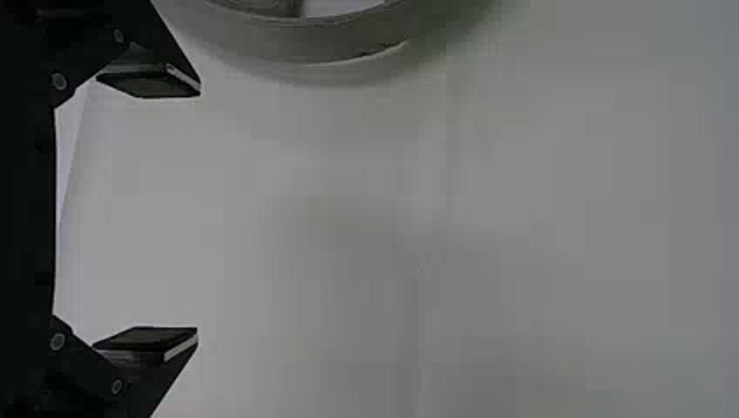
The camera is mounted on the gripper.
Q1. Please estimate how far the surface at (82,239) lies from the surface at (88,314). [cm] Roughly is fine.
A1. roughly 5cm

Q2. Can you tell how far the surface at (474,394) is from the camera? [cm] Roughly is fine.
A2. roughly 25cm

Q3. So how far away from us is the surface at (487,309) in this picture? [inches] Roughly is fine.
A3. roughly 10in

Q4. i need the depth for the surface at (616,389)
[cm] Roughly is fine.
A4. roughly 25cm

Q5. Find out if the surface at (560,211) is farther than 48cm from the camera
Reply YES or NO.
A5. NO

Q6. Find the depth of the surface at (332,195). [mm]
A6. roughly 258mm

